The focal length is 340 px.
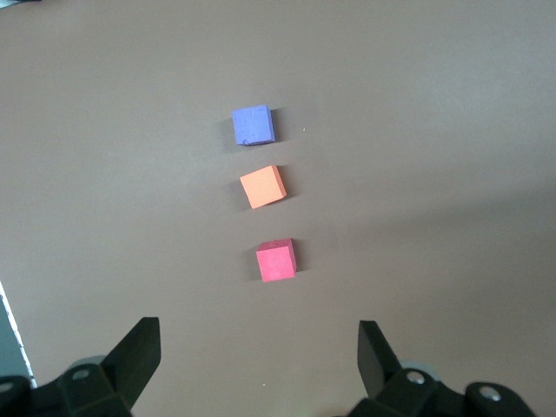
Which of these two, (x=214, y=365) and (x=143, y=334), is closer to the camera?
(x=143, y=334)

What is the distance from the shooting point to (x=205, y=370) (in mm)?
718

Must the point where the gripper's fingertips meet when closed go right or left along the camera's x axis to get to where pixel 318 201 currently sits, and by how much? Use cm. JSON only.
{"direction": "right", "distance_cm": 8.2}

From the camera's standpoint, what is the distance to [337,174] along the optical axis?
630 millimetres

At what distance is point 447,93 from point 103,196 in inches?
26.92

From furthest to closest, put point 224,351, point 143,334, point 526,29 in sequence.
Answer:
1. point 224,351
2. point 526,29
3. point 143,334

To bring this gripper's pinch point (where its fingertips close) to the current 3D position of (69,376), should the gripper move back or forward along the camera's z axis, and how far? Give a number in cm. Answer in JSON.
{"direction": "back", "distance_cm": 6.1}

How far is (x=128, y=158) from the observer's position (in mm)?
662

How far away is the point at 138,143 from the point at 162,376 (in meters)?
0.499

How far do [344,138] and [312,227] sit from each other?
6.94 inches

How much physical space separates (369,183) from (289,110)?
20.0 centimetres

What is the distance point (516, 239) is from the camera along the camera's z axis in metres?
0.615

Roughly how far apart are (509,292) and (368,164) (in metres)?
0.361

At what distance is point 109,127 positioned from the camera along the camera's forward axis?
2.154 feet

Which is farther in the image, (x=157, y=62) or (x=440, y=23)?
(x=157, y=62)

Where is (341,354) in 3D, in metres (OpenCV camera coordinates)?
(0.124, 0.288, 0.682)

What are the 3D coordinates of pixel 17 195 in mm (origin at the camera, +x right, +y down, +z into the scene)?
(-549, -34, 697)

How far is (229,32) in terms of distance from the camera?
0.608 meters

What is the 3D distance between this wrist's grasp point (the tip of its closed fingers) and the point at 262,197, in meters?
0.429

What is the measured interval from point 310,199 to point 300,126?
137mm

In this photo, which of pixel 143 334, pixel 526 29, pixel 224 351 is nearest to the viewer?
pixel 143 334

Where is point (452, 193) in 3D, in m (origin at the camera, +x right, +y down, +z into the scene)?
(0.314, -0.035, 0.615)

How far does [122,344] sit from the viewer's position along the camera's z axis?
0.125 metres

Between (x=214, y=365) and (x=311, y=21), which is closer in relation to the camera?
(x=311, y=21)

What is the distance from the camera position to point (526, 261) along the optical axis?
2.031 ft

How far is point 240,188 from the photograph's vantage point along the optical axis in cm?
65.2

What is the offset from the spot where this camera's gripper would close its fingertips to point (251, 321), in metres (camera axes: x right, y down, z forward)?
(-0.050, 0.163, 0.527)
